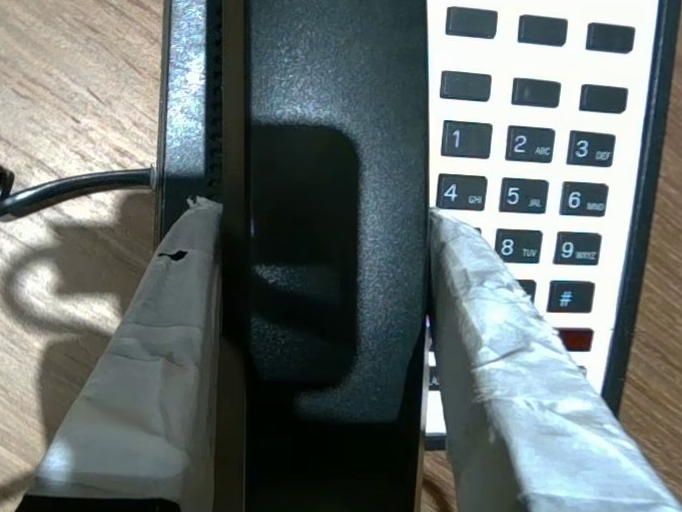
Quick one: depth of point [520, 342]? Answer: Approximately 7.7 centimeters.
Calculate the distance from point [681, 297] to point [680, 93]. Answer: Approximately 8.3 centimeters.
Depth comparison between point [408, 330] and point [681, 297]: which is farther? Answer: Point [681, 297].
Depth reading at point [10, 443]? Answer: Approximately 20.4 centimeters.
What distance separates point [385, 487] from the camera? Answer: Approximately 10.0 centimeters.
